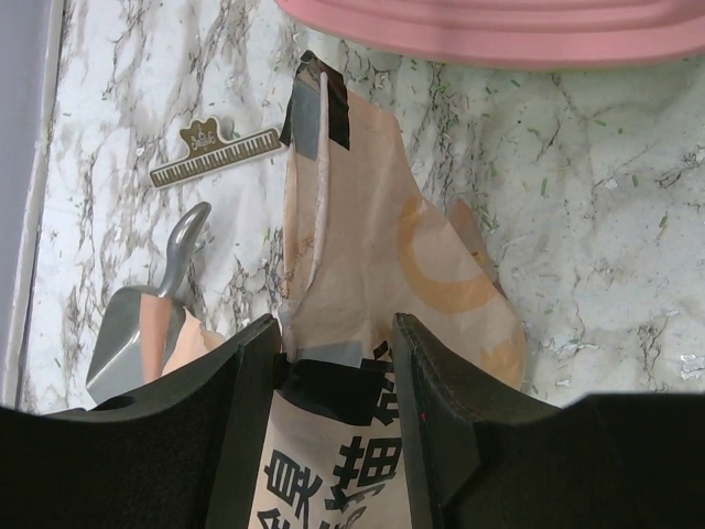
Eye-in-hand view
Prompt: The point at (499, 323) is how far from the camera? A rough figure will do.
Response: 8 inches

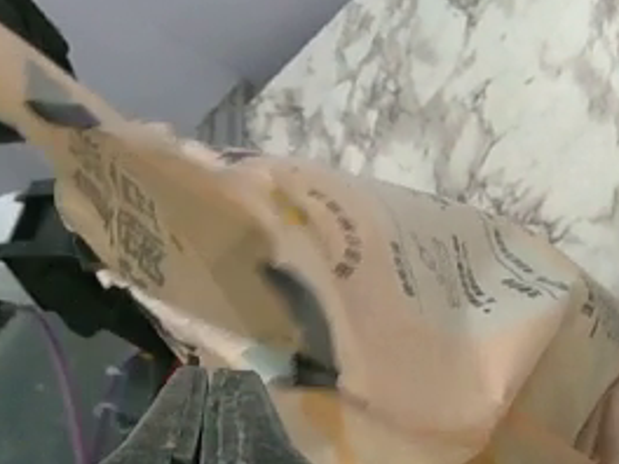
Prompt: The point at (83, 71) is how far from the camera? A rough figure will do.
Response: 34 inches

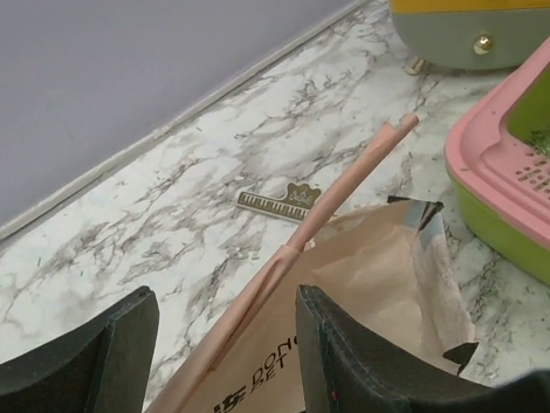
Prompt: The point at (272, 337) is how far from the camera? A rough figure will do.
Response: 7 inches

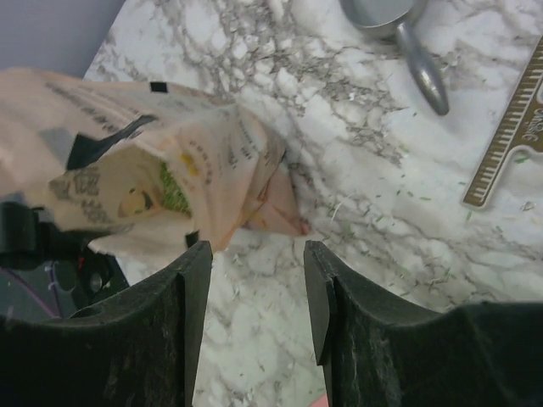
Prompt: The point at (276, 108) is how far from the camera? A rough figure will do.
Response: 15 inches

